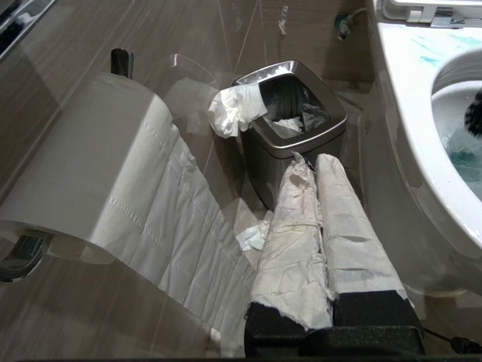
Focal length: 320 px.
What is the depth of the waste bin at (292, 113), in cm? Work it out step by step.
Real size ≈ 22.1 cm
Edge pixels: (244, 153), (326, 86)
Size in the image = √((326 − 244)² + (153 − 86)²) = 106 px
Depth = focal length × real size / size in the image = 320 × 22.1 / 106 = 66.7 cm
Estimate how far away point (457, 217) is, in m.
0.365
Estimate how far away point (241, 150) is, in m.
0.814
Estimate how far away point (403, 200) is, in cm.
48.3
